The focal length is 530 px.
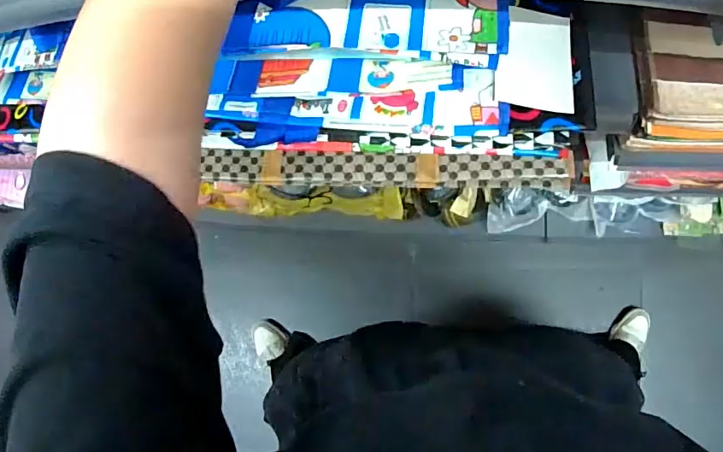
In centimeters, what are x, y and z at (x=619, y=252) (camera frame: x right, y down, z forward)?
(60.7, 7.4, 114.3)

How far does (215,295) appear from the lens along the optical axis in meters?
1.40

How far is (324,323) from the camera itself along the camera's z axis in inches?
55.08

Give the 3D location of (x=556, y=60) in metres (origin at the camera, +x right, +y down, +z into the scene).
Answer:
(0.196, -0.169, 0.491)

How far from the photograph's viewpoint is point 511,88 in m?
0.48

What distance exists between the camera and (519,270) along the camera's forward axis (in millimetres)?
1203

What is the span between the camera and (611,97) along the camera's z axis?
73.1 cm

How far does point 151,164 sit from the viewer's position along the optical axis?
20.8 centimetres

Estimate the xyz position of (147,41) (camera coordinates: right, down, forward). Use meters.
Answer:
(-0.093, -0.073, 0.199)

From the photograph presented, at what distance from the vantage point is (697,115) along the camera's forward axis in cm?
51.4

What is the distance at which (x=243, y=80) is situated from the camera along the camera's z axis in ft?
1.79

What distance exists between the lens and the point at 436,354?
46.1 centimetres
